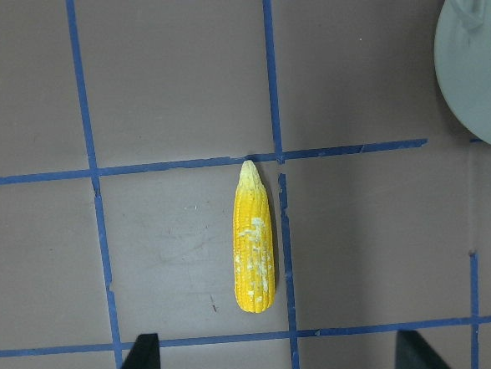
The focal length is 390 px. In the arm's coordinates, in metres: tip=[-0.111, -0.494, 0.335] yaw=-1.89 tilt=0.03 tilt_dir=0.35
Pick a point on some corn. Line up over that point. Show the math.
Corn: pixel (252, 225)
Where the gripper would land: (262, 230)
Gap right in the image ≈ -0.011 m
Gap up in the image ≈ 0.006 m
Image right, in the arm's axes = (cos(yaw), sin(yaw)) = (cos(-1.89), sin(-1.89)) = (-0.314, -0.949)
Image up, in the arm's axes = (-sin(yaw), cos(yaw)) = (0.949, -0.314)
Move = gap right × image right + gap up × image up = -0.011 × (-0.314, -0.949) + 0.006 × (0.949, -0.314) = (0.009, 0.009) m
Target = tip + move = (-0.111, -0.494) + (0.009, 0.009) = (-0.102, -0.485) m
Distance to move = √(0.009² + 0.009²) = 0.013 m
Lined up before the move (within 0.02 m)? 0.013 < 0.02, so yes
